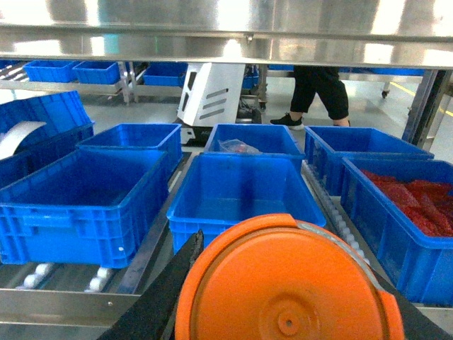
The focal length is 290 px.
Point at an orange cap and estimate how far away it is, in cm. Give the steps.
Pixel: (287, 284)
Edge pixels: (187, 276), (376, 276)
Size in pixels = 376 - 187 = 189 px
Actual size: about 4.3 cm
Distance from the camera = focal length * actual size / size in pixels = 290 * 4.3 / 189 = 6.6 cm
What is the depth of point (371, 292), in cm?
6.1
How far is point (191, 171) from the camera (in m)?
0.809
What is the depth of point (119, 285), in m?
0.589
